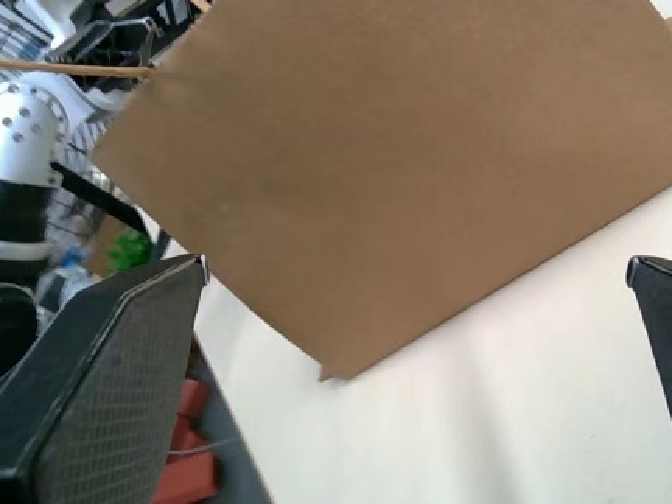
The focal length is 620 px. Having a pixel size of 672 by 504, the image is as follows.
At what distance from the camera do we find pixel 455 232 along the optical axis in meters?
0.25

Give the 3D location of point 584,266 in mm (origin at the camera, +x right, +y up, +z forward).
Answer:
(102, -6, 246)

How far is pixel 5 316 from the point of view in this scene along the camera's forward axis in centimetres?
38.6

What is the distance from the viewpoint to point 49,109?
0.40 m

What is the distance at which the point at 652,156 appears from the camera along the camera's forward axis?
21.7cm

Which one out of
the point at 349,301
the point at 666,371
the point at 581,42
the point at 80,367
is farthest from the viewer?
the point at 349,301

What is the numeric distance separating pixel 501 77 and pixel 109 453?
179mm

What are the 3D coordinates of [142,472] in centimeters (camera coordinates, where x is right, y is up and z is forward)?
(-2.3, -2.6, 7.6)

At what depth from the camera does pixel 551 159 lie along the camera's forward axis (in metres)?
0.22

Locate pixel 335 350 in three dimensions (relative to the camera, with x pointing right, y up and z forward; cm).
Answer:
(0.0, -4.7, 29.6)

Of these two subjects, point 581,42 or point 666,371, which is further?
point 581,42

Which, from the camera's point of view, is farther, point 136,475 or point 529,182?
point 529,182

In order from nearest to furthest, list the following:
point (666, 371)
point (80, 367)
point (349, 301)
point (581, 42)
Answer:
1. point (80, 367)
2. point (666, 371)
3. point (581, 42)
4. point (349, 301)

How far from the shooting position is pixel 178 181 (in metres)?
0.24

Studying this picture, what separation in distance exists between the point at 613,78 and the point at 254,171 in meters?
0.14

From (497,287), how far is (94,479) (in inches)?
8.81

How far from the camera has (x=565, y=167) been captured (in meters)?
0.22

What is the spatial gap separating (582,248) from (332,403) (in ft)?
0.52

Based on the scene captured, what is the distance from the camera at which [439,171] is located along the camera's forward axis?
23.1 cm

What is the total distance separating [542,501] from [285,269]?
13.3 cm

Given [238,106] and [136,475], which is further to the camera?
[238,106]

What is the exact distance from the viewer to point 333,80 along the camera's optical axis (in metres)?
0.21

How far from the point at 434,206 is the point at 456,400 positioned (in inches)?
3.48
